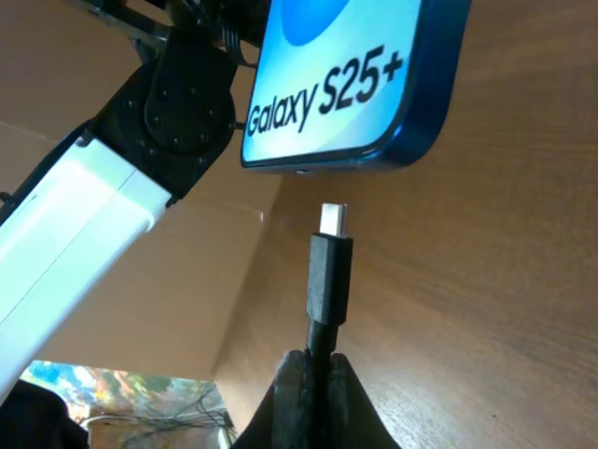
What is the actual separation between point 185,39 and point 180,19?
0.045 ft

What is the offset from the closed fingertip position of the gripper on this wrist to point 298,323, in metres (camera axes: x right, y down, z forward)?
(-0.006, 0.130, 0.580)

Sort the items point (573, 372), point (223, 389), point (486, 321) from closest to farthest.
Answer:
point (573, 372) → point (486, 321) → point (223, 389)

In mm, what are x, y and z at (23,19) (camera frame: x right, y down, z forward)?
(-445, -331, 675)

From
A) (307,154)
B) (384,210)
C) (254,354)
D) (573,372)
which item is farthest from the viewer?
(254,354)

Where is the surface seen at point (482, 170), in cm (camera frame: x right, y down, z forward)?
(20.6, -6.1, 43.9)

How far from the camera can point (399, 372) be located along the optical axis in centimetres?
45.4

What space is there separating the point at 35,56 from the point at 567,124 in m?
0.783

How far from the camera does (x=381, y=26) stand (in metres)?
0.065

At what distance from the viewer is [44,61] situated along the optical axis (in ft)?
2.280

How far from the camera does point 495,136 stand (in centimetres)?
43.7

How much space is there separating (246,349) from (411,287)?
17.67 inches

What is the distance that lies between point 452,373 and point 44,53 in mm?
781

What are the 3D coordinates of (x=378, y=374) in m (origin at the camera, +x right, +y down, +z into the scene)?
(0.096, 0.181, 0.483)

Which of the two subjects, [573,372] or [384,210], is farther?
[384,210]

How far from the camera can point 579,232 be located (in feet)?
1.074

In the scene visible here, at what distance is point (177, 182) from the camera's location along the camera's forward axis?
0.227m

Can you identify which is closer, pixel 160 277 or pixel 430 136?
pixel 430 136

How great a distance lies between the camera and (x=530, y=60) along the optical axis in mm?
426

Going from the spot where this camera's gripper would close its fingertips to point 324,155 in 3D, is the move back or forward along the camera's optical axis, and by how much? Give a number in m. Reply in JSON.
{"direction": "back", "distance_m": 0.020}

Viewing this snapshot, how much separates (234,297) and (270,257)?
0.496 ft

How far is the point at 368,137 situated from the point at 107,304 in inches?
34.71

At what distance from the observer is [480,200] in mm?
428

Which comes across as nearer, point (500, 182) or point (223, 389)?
point (500, 182)

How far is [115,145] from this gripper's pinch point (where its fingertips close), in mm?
173

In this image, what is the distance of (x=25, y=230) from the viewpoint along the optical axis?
214mm

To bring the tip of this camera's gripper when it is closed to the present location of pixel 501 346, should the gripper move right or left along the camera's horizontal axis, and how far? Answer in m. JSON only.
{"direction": "right", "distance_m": 0.180}
